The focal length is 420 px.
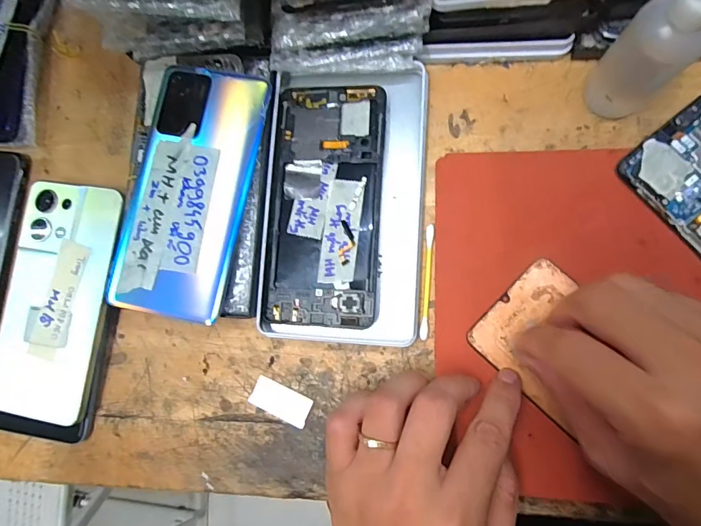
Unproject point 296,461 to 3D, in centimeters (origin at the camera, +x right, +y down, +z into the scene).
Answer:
(-3.4, 12.6, 26.6)

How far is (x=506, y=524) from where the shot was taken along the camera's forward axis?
21.5cm

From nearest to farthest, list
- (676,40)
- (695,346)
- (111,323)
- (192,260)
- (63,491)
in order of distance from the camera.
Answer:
(695,346)
(676,40)
(192,260)
(111,323)
(63,491)

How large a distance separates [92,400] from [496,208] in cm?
29.4

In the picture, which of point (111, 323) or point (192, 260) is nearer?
point (192, 260)

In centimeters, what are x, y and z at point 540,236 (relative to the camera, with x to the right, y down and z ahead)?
(11.5, -1.6, 25.3)

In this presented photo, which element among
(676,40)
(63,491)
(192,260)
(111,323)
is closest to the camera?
(676,40)

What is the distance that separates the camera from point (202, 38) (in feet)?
0.823

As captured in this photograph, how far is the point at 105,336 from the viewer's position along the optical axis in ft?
0.934

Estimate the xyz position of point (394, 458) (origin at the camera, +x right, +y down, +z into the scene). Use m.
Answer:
(0.022, 0.098, 0.209)

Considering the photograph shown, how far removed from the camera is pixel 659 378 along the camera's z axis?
0.164 m

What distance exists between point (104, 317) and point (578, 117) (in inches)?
13.12

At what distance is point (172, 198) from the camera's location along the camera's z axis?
0.261 m

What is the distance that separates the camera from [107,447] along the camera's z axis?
0.924 feet

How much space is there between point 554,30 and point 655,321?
0.588 feet

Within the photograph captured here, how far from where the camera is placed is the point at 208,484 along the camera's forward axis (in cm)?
27.1

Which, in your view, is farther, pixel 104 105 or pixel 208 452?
pixel 104 105

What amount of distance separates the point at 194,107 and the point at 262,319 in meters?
0.143

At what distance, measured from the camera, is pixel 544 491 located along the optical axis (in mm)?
240

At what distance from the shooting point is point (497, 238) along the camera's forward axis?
0.256 m

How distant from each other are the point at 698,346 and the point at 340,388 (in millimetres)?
183

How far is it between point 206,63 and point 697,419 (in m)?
0.314
